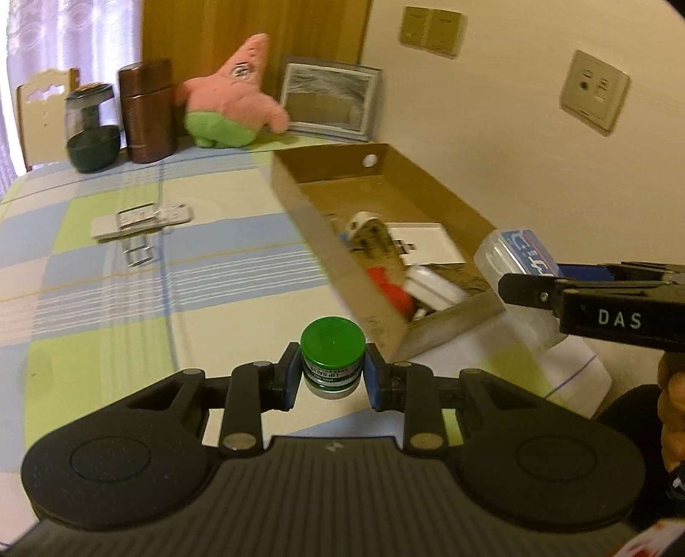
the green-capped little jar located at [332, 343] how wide 2.6 cm.
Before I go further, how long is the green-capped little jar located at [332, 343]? 4.0 cm.
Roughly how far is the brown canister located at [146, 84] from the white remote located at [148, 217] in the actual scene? 27.6 cm.
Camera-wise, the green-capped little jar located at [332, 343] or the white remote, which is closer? The green-capped little jar.
